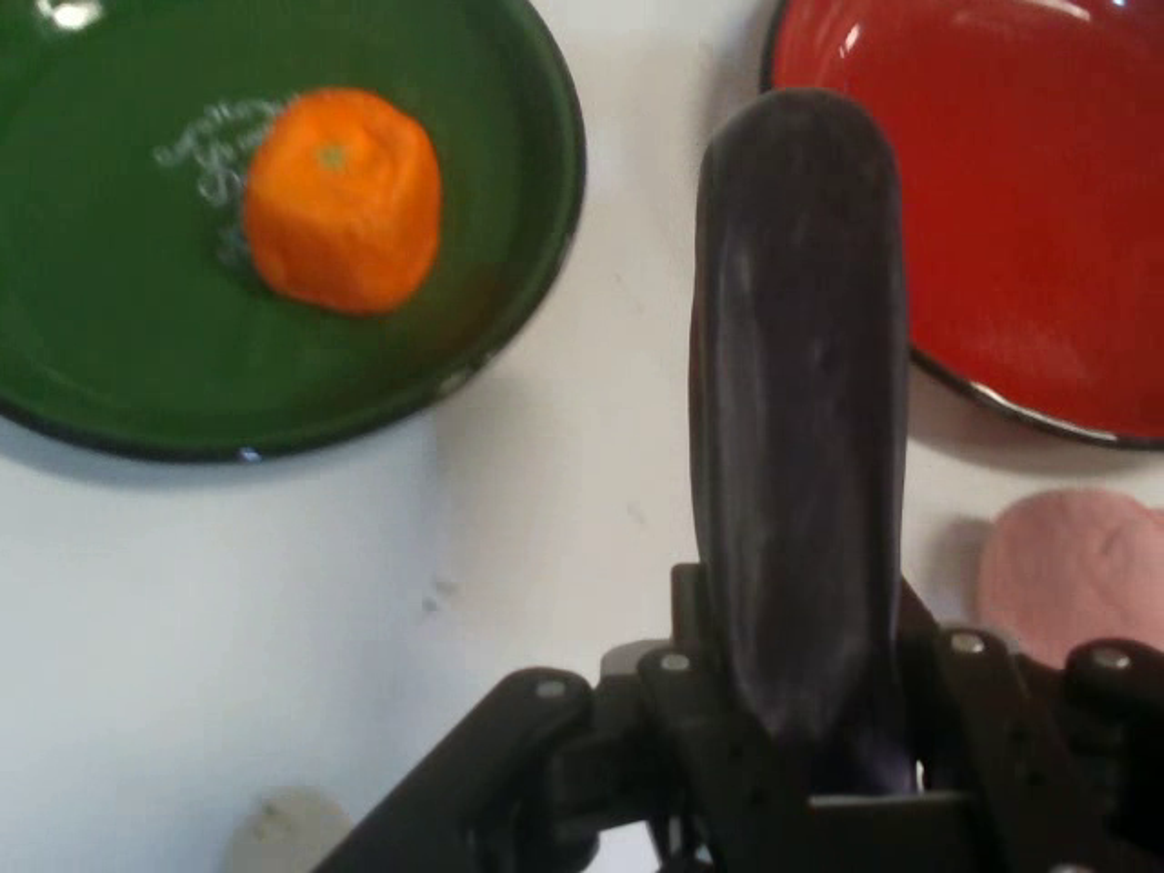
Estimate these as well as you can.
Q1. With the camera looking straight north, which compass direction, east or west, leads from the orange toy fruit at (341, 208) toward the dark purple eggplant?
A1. east

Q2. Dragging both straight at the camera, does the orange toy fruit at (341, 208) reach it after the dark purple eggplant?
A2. yes

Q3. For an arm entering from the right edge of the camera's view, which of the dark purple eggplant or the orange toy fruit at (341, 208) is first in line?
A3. the dark purple eggplant

